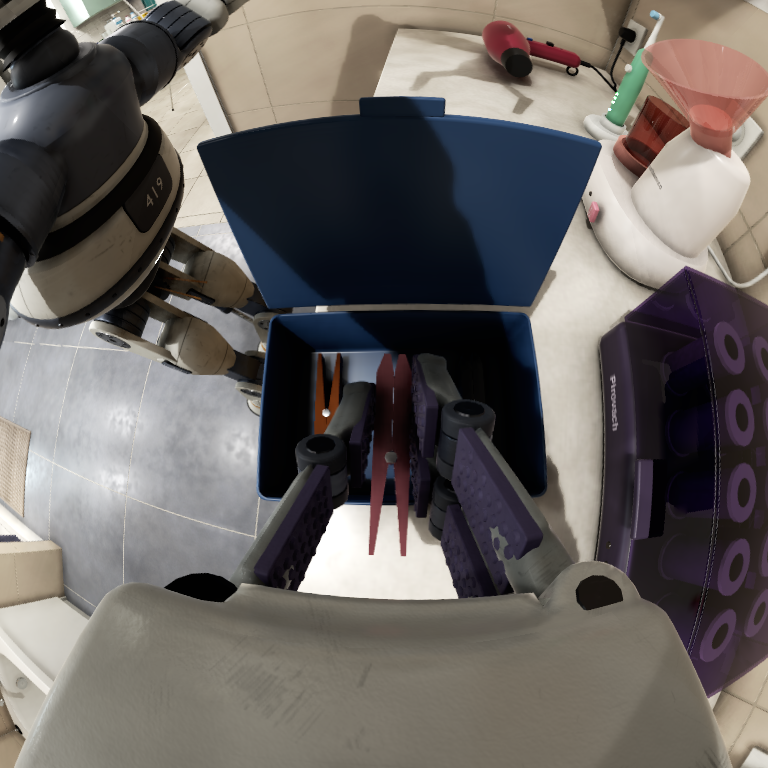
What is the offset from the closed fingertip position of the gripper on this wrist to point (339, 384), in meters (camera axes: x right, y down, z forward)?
(-0.034, -0.014, 0.101)

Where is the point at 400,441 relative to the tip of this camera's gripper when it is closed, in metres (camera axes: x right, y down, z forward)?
(0.004, 0.010, 0.014)

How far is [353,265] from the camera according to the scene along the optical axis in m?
0.16

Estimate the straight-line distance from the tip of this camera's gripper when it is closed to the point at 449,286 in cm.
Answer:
8.9

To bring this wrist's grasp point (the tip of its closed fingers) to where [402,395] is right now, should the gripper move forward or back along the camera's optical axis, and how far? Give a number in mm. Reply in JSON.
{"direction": "forward", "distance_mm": 19}

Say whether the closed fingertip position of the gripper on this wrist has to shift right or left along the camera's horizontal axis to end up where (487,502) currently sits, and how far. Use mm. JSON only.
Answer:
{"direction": "right", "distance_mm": 17}

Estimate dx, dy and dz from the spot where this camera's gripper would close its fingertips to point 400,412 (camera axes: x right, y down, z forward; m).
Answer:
(0.004, -0.002, 0.017)

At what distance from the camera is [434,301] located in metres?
0.19

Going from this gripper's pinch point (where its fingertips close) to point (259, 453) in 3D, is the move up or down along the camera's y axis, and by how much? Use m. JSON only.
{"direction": "down", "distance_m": 0.024}

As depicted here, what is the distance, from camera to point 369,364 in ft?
0.81

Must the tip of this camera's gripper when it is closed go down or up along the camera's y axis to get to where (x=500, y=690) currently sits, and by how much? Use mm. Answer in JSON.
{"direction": "down", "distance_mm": 17}

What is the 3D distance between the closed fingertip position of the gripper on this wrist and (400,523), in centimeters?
4.5

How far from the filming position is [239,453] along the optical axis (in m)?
1.07

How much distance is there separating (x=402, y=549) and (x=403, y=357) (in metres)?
0.09

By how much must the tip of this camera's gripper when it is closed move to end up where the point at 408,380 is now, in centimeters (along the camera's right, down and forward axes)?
(0.8, -1.6, 2.1)

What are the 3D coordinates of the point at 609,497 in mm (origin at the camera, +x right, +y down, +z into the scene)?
(165, 83, 198)

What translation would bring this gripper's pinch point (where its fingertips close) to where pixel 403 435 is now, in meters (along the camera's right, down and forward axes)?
(0.005, 0.008, 0.014)

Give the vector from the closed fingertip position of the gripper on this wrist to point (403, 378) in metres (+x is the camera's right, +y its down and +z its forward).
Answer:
(0.005, -0.017, 0.022)
